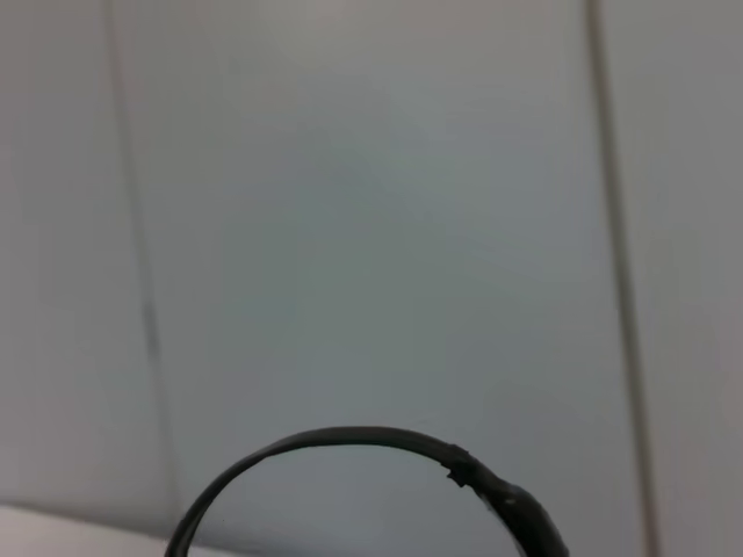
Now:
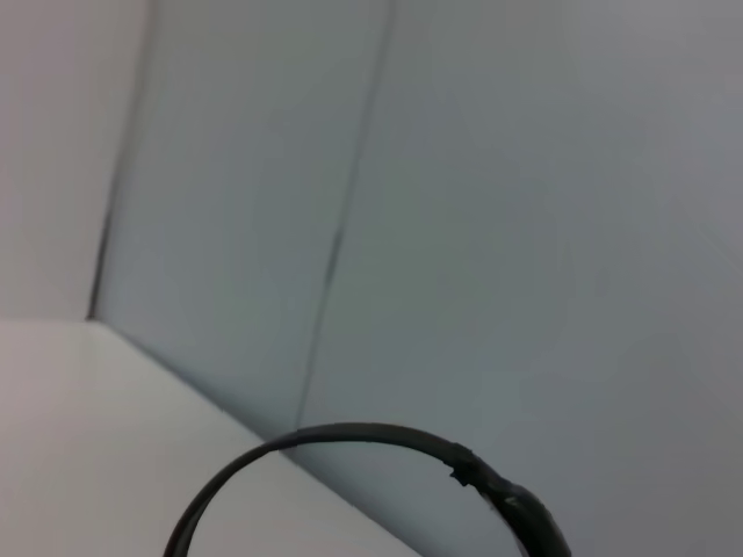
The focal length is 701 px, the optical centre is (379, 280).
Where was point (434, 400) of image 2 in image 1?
[285, 429]
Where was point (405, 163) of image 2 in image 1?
[184, 222]
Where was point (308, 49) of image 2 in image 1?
[53, 148]
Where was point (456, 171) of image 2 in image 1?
[233, 214]
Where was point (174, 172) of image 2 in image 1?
out of view
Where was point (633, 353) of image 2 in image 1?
[431, 315]
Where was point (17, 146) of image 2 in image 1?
out of view
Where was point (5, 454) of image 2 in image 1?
out of view
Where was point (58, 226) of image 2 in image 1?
out of view
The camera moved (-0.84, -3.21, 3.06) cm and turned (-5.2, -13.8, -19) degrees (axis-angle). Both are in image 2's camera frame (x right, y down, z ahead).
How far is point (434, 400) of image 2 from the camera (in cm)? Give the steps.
Same point in image 1: (285, 429)
Lens distortion: small
Without the rotation = (285, 429) rotated by (5.2, 13.8, 19) degrees = (420, 353)
Parallax in y = 353 - 400 = -47 px
Pixels from centre = 353 - 280 = 73 px
Depth = (focal length * move down - pixels from centre * move ahead) / parallax = (701 * (-3.21) - 73 * 3.06) / (-47) = (-2250.21 - 223.38) / (-47) = -2473.59 / (-47) = 52.6 cm
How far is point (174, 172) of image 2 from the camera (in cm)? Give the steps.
Same point in image 1: out of view, so can't triangulate
Estimated depth ~ 77.0 cm
